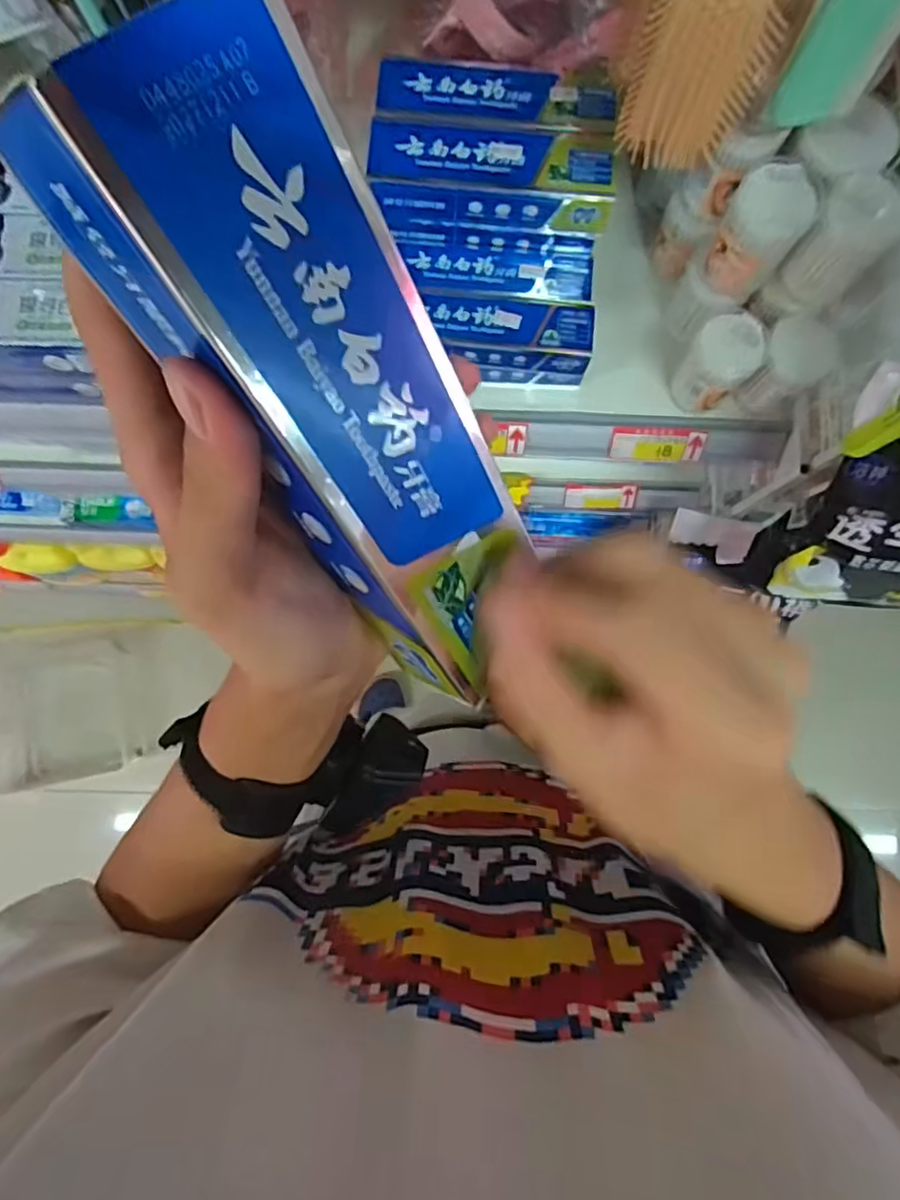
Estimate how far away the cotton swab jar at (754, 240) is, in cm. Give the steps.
Endpoints: (805, 169), (707, 285)
Physical size ≈ 11.7 cm
Apparent size = √((805 - 707)² + (285 - 169)²) = 152 px
Focal length ≈ 630 px
Depth = focal length · physical size / apparent size = 630 · 11.7 / 152 = 48.5 cm
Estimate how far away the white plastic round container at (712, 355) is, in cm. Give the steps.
Endpoints: (758, 320), (675, 405)
Physical size ≈ 10.3 cm
Apparent size = √((758 - 675)² + (405 - 320)²) = 119 px
Depth = focal length · physical size / apparent size = 630 · 10.3 / 119 = 54.5 cm
